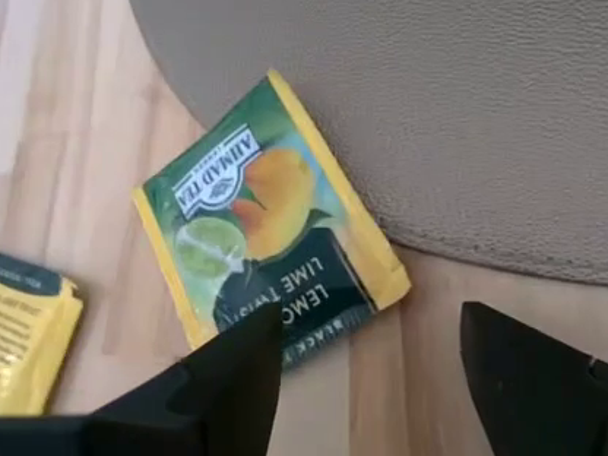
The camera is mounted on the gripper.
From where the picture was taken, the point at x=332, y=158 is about twelve centimetres away.
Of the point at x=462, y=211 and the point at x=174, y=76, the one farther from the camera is the point at x=174, y=76.
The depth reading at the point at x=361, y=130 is thirteen centimetres.
